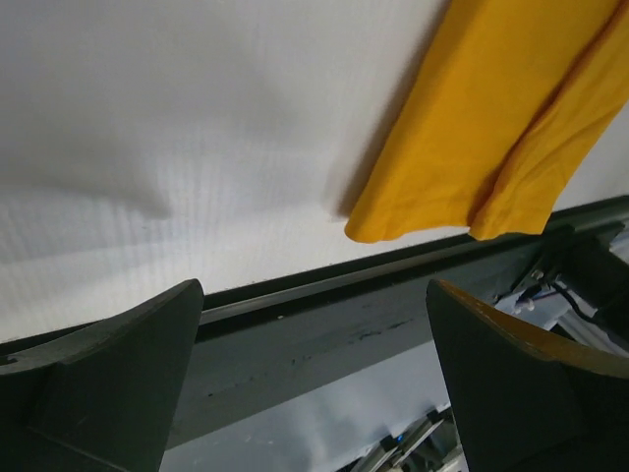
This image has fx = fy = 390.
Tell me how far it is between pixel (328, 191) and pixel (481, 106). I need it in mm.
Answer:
About 90 mm.
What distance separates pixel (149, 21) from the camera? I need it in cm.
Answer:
About 10.2 cm.
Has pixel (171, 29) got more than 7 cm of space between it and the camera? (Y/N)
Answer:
Y.
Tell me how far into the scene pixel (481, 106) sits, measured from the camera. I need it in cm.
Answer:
About 19.4 cm.
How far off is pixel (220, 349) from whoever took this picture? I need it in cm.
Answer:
About 22.8 cm.
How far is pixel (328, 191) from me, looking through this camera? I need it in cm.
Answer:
About 18.5 cm.
